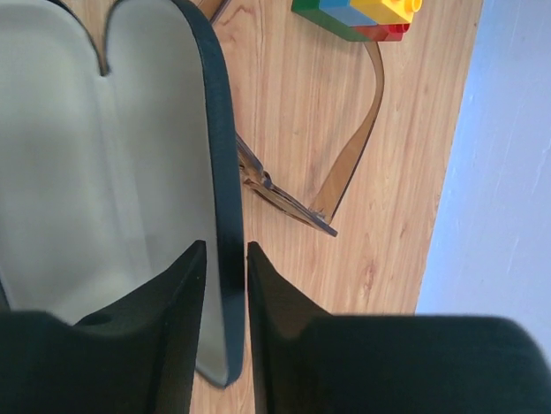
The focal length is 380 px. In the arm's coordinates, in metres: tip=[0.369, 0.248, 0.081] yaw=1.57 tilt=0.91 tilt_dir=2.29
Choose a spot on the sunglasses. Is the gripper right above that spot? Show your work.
Sunglasses: pixel (350, 149)
Where the gripper would land: (150, 213)
Error right in the picture ≈ 0.181 m
Error up in the picture ≈ 0.009 m
Picture right, in the arm's axes = (cos(yaw), sin(yaw)) = (cos(1.57), sin(1.57)) = (0.001, 1.000)
Picture up, in the arm's axes = (-sin(yaw), cos(yaw)) = (-1.000, 0.001)
Move = error right × picture right + error up × picture up = 0.181 × (0.001, 1.000) + 0.009 × (-1.000, 0.001) = (-0.009, 0.181) m
New position = tip + move = (0.369, 0.248) + (-0.009, 0.181) = (0.360, 0.429) m
Length of the move = √((-0.009)² + 0.181²) = 0.181 m
Lined up (within 0.02 m)? 0.181 ≥ 0.02, so no
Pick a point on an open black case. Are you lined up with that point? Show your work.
Open black case: pixel (72, 167)
Where the gripper would land: (150, 213)
Error right in the picture ≈ -0.034 m
Error up in the picture ≈ 0.029 m
Picture right, in the arm's axes = (cos(yaw), sin(yaw)) = (cos(1.57), sin(1.57)) = (0.001, 1.000)
Picture up, in the arm's axes = (-sin(yaw), cos(yaw)) = (-1.000, 0.001)
Move = error right × picture right + error up × picture up = -0.034 × (0.001, 1.000) + 0.029 × (-1.000, 0.001) = (-0.029, -0.034) m
New position = tip + move = (0.369, 0.248) + (-0.029, -0.034) = (0.340, 0.214) m
Length of the move = √((-0.029)² + (-0.034)²) = 0.045 m
Lined up (within 0.02 m)? 0.045 ≥ 0.02, so no
